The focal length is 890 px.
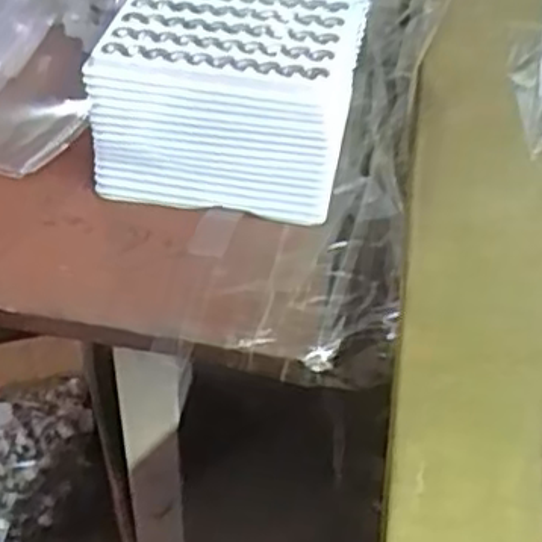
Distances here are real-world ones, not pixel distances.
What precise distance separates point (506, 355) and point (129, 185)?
0.223 meters

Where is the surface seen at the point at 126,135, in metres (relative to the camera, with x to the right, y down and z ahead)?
(-0.075, -0.071, 0.456)

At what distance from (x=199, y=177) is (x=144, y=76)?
6.4 centimetres

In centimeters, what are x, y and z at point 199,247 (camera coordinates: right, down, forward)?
(-3.8, -1.2, 46.2)

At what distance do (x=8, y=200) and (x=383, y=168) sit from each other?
207 mm

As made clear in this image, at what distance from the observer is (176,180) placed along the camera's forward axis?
472mm

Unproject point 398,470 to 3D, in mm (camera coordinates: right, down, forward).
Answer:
(45, 70, 324)

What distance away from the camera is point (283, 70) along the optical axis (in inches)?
16.46

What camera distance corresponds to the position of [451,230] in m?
0.412

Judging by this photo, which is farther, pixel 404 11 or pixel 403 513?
pixel 404 11

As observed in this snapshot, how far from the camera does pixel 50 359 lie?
952 mm

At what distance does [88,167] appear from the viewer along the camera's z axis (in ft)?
1.593

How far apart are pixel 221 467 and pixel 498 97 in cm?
29.0

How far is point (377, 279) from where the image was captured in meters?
0.443

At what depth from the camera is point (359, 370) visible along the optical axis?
1.370 ft

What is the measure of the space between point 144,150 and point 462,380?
20.7 centimetres

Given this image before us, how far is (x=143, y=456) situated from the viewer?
0.615 meters

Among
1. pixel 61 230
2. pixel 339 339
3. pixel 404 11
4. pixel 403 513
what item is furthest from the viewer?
pixel 404 11

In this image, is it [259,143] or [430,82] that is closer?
[259,143]

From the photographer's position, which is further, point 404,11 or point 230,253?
point 404,11

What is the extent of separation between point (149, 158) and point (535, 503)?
254 millimetres

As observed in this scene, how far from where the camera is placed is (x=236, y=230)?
0.468 metres

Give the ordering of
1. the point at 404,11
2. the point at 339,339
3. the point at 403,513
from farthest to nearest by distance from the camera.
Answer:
the point at 404,11 > the point at 339,339 > the point at 403,513
